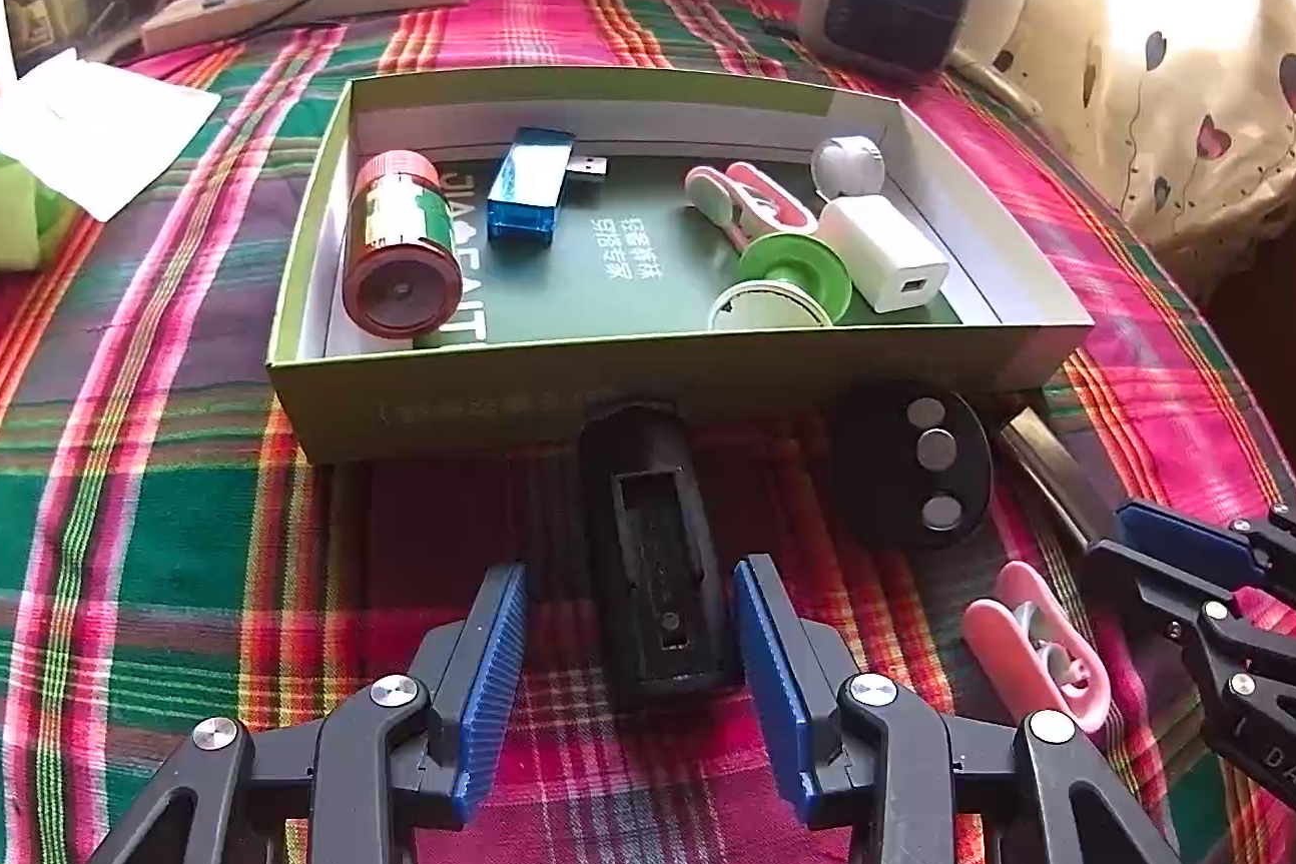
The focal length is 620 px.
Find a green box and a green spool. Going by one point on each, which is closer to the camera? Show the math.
Green box: pixel (736, 371), depth ≈ 14.0 cm
Green spool: pixel (791, 258), depth ≈ 16.3 cm
Comparison: 14.0 < 16.3
Closer to the camera: green box
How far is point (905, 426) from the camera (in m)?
0.15
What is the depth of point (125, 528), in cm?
11.6
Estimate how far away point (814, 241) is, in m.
0.16
